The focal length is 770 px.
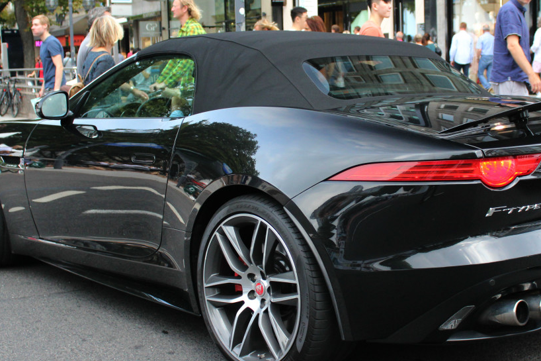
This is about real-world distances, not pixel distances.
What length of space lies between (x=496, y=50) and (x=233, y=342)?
13.2 feet

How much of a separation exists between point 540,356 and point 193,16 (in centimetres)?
527

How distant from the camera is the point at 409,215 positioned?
258 centimetres

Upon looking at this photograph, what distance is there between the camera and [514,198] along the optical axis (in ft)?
8.53

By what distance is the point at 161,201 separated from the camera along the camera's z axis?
3479mm

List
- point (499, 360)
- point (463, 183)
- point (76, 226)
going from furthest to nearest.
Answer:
point (76, 226)
point (499, 360)
point (463, 183)

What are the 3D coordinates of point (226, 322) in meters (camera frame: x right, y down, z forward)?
(-0.18, 0.59, 3.25)

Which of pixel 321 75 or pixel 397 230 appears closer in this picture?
pixel 397 230

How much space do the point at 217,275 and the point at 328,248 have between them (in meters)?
0.69

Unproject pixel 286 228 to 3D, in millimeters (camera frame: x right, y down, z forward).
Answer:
(61, 176, 2863)

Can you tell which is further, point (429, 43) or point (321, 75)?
point (429, 43)

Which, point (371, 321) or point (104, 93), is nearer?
point (371, 321)

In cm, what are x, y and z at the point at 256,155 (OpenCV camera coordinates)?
(-5, -10, 303)

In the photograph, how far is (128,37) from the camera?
43434mm

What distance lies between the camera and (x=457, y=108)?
9.91 feet

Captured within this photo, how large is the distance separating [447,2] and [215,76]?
17.8 m

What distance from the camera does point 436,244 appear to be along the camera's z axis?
258 centimetres

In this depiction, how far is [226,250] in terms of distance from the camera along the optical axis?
3164 millimetres

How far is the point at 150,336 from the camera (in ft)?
12.2

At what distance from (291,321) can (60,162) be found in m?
1.84

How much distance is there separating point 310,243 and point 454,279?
53 centimetres

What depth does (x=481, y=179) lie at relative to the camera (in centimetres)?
255

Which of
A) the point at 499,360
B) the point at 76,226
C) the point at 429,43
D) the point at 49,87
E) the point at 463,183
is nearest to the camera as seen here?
the point at 463,183
